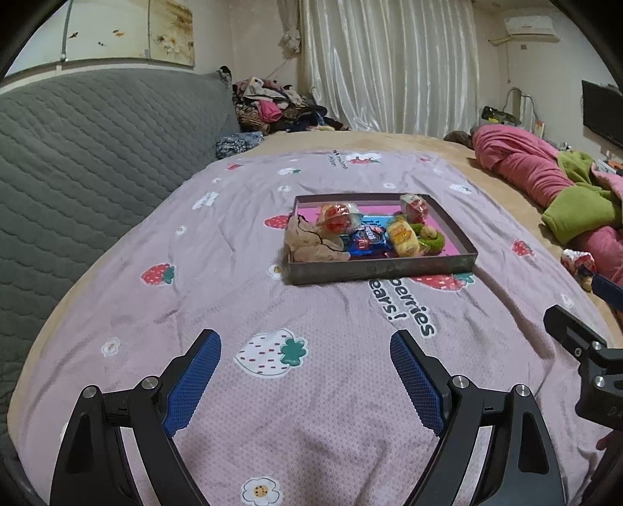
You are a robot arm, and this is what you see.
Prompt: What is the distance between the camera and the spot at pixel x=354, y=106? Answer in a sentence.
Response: The camera sees the spot at pixel x=354, y=106 at a depth of 208.9 centimetres.

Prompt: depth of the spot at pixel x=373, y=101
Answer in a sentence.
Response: From the lens, the spot at pixel x=373, y=101 is about 206.0 centimetres away.

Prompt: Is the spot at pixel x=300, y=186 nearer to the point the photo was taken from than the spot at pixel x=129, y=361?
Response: No

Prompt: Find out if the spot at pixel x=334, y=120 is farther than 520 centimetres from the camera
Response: No

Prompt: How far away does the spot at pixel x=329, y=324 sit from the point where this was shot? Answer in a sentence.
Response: The camera depth at the spot at pixel x=329, y=324 is 27.9 centimetres.

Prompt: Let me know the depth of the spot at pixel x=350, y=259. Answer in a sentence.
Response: The distance from the camera to the spot at pixel x=350, y=259 is 37.0 centimetres.

